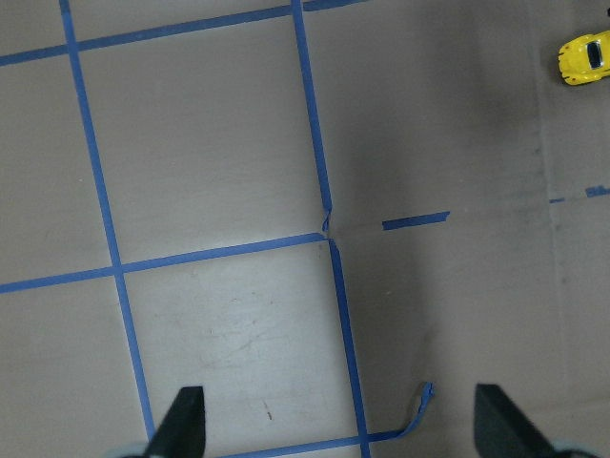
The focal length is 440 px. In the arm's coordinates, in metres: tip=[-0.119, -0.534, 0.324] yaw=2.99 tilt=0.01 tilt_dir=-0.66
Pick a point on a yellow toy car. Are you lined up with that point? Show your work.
Yellow toy car: at (585, 56)
Spot straight below the gripper: (322, 253)
Offset right in the image: about 0.258 m
Offset up in the image: about 0.198 m
Image right, in the arm's axes = (cos(yaw), sin(yaw)) = (cos(2.99), sin(2.99)) = (-0.989, 0.151)
Image up, in the arm's axes = (-sin(yaw), cos(yaw)) = (-0.151, -0.989)
Move = offset right * image right + offset up * image up = 0.258 * (-0.989, 0.151) + 0.198 * (-0.151, -0.989) = (-0.285, -0.157) m
Target = tip + move = (-0.119, -0.534) + (-0.285, -0.157) = (-0.404, -0.691) m
Length of the move = sqrt((-0.285)^2 + (-0.157)^2) = 0.325 m
Lined up (within 0.02 m)? 0.325 >= 0.02, so no
